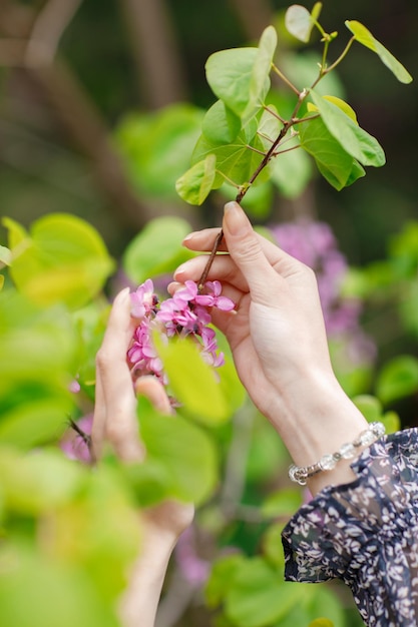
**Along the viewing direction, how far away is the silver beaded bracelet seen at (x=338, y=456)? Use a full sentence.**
The estimated depth of the silver beaded bracelet seen at (x=338, y=456) from the camera is 635 mm.

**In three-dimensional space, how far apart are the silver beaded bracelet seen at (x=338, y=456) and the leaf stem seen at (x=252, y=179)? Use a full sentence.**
The silver beaded bracelet seen at (x=338, y=456) and the leaf stem seen at (x=252, y=179) are 173 mm apart.

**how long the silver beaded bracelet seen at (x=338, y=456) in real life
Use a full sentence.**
End to end, the silver beaded bracelet seen at (x=338, y=456) spans about 64 mm.

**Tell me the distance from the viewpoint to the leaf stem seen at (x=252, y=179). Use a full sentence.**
The depth of the leaf stem seen at (x=252, y=179) is 614 mm.

